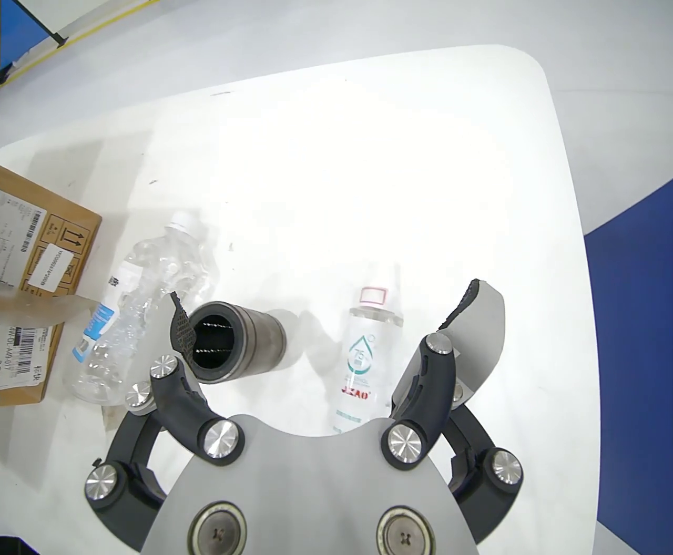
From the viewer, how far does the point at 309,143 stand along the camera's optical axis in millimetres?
267

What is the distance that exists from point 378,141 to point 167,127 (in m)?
0.28

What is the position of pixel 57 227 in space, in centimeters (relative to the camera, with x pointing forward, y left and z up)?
(27.2, 29.0, 4.9)

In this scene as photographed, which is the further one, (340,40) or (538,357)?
(340,40)

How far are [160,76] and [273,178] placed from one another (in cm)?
192.9

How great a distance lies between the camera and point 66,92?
1.83 meters

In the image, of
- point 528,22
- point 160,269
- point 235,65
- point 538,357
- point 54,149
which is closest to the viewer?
point 538,357

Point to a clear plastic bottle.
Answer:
(136,310)

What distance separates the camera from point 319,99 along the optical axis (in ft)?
0.91

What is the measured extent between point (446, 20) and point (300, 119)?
4.825ft

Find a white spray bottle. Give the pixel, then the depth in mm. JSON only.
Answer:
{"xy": [363, 357], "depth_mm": 163}

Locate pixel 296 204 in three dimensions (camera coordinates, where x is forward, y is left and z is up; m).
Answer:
(0.253, 0.024, 0.067)

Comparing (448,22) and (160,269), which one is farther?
(448,22)

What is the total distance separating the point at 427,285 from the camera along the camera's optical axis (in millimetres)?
201

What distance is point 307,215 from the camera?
246 millimetres

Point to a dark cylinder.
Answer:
(236,342)

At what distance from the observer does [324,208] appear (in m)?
0.24

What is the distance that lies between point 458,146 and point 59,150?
58.9cm

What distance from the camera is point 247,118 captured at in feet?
0.98

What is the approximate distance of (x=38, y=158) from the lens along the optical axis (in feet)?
1.35
